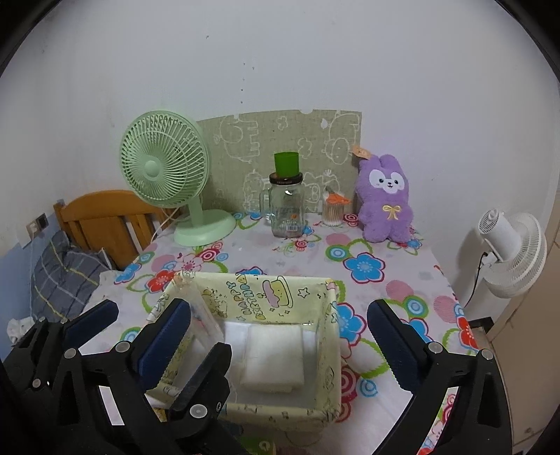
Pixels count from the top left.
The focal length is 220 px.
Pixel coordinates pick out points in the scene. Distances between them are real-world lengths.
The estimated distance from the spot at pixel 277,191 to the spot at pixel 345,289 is 0.234 m.
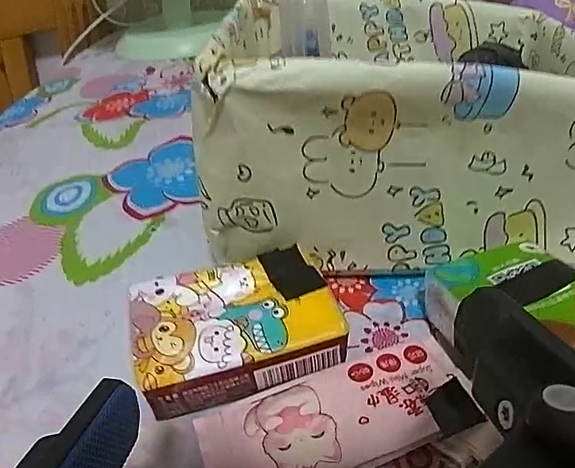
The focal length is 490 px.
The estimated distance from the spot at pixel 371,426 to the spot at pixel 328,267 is 0.079 m.
